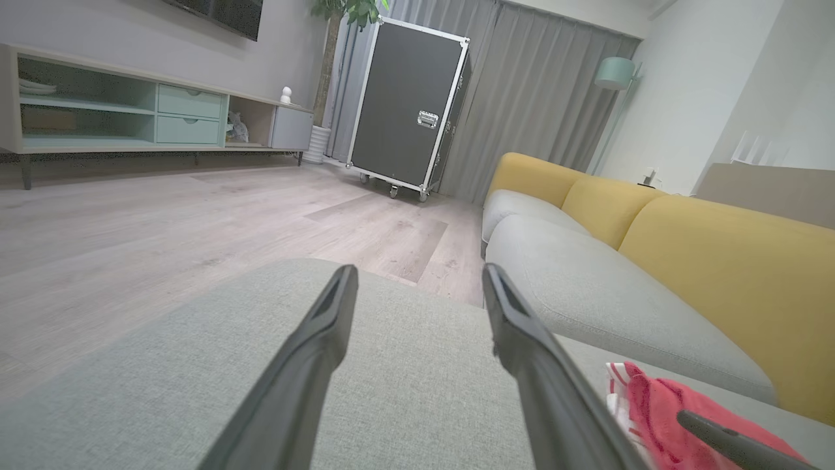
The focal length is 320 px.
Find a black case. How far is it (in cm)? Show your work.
Location: (407, 104)
Edge pixels: (387, 183), (428, 28)
Apparent span = sqrt((428 - 387)^2 + (183 - 28)^2) = 160 px
Actual span ≈ 117.9 cm
Distance from the camera = focal length * actual span / apparent span = 320 * 117.9 / 160 = 235.8 cm
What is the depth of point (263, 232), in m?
1.375
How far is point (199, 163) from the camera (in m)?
2.072
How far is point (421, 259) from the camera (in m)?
1.609
